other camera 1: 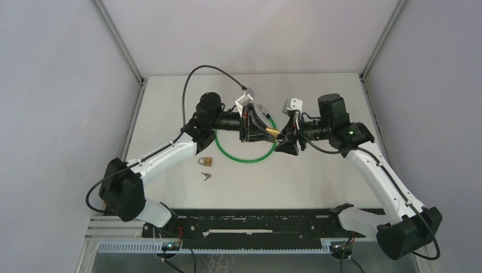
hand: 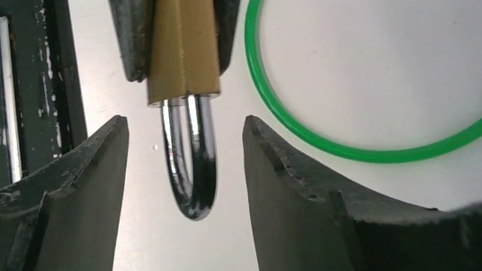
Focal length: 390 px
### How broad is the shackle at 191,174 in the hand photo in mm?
12 millimetres

